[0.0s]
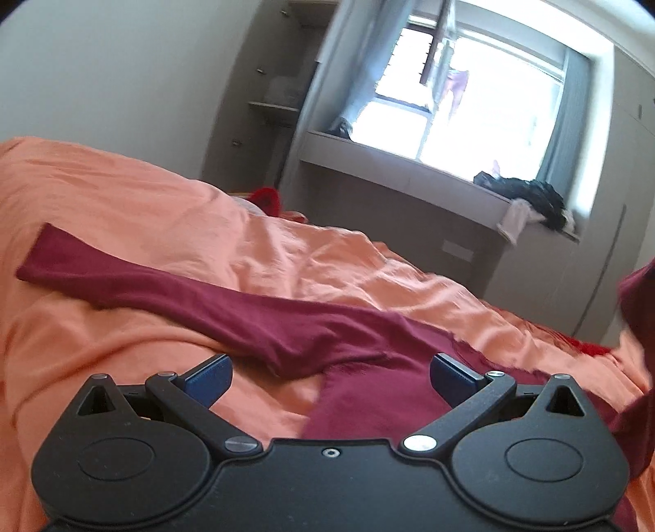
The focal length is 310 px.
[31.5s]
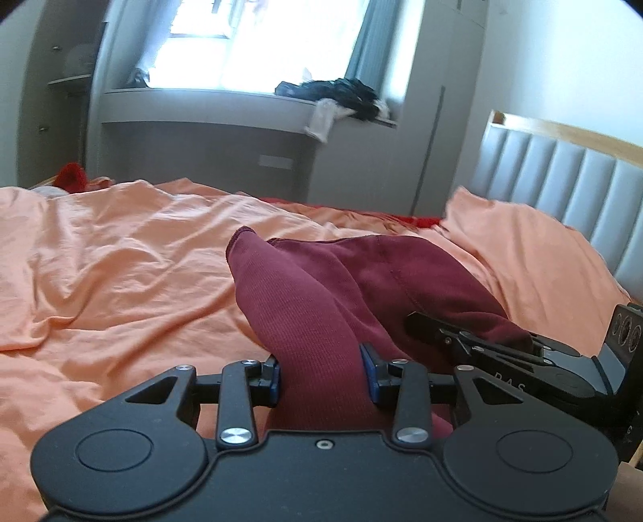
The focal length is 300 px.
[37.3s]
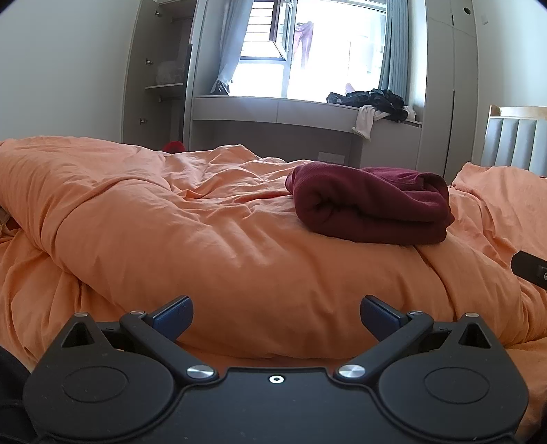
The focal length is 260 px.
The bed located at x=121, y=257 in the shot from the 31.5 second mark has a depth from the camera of 38 centimeters.
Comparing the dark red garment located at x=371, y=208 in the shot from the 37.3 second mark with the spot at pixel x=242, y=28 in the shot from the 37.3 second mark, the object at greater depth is the spot at pixel x=242, y=28 in the shot from the 37.3 second mark.
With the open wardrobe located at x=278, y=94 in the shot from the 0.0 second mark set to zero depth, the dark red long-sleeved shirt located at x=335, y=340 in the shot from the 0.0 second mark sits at -147 centimeters.
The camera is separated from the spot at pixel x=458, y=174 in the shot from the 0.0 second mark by 220 centimeters.
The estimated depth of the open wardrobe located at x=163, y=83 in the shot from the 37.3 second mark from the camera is 195 centimeters.
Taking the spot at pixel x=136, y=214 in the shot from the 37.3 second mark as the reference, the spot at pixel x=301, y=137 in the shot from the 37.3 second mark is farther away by 207 centimeters.
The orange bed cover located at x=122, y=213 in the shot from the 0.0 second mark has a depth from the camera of 41 centimeters.
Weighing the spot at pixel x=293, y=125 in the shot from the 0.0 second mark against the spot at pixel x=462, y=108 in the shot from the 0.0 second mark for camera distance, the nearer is the spot at pixel x=293, y=125 in the shot from the 0.0 second mark.
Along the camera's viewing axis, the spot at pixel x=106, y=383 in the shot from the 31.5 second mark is 20 centimeters out.
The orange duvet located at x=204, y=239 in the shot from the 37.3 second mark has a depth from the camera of 25 centimeters.
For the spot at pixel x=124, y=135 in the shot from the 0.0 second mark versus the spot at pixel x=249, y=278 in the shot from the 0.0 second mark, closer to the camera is the spot at pixel x=249, y=278 in the shot from the 0.0 second mark.
